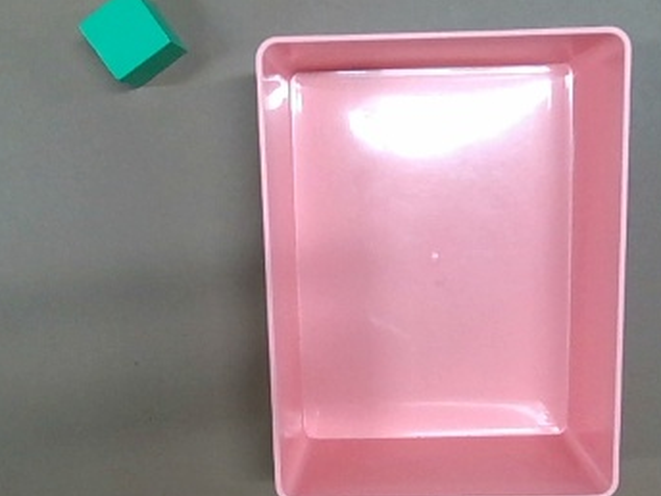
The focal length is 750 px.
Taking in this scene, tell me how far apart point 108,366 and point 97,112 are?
0.686 feet

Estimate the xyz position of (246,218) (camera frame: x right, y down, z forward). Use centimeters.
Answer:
(-6.7, -2.4, 60.5)

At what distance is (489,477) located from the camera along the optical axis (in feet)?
1.79

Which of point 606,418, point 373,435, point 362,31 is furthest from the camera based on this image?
point 373,435

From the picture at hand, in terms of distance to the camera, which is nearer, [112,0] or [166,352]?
[112,0]

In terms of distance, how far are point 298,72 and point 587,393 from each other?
33.3 cm

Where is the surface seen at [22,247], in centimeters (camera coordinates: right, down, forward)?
(-25.4, 0.0, 62.0)

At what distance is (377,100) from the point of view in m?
0.58

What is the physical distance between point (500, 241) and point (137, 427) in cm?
34.2

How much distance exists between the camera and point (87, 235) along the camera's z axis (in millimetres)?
615

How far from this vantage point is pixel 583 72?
55.1 centimetres

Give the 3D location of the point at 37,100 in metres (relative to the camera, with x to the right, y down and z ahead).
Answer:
(-0.234, -0.117, 0.604)

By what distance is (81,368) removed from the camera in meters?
0.63

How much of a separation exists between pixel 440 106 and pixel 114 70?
0.807ft

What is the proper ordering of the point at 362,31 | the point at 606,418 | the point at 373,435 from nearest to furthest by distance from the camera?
the point at 606,418 → the point at 362,31 → the point at 373,435

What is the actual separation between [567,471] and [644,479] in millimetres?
110

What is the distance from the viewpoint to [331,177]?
595 mm

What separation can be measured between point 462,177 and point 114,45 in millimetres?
278

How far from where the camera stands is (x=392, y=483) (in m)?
0.55

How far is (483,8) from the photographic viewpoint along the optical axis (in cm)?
57.1

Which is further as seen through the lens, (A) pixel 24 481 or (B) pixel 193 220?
(A) pixel 24 481

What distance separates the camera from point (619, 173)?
19.32 inches

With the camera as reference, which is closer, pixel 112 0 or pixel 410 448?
pixel 112 0
